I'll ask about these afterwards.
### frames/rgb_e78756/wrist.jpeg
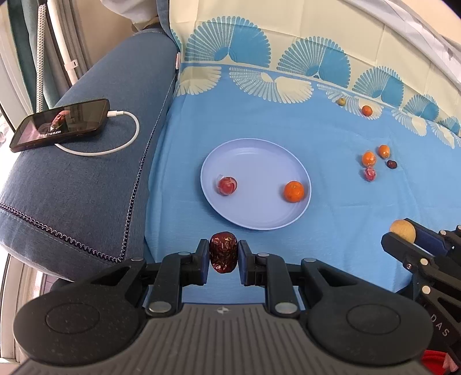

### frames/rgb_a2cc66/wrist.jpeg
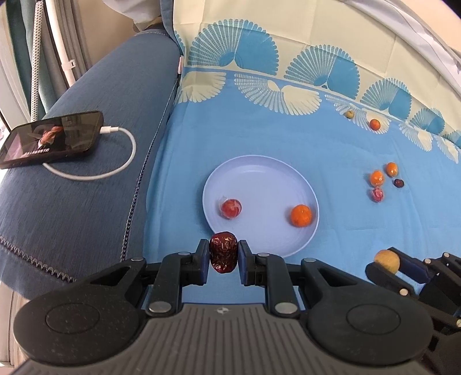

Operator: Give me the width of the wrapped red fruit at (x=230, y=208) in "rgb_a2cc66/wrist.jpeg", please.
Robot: 0.036 m
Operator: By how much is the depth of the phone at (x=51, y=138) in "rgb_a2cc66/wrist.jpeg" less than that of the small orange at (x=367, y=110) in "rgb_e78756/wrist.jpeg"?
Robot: 0.357 m
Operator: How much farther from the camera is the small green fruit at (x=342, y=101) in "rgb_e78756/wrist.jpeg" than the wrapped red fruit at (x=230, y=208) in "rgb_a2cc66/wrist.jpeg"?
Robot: 0.235 m
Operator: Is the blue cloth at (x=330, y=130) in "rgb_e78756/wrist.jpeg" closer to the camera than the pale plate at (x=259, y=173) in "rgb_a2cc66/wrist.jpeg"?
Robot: Nope
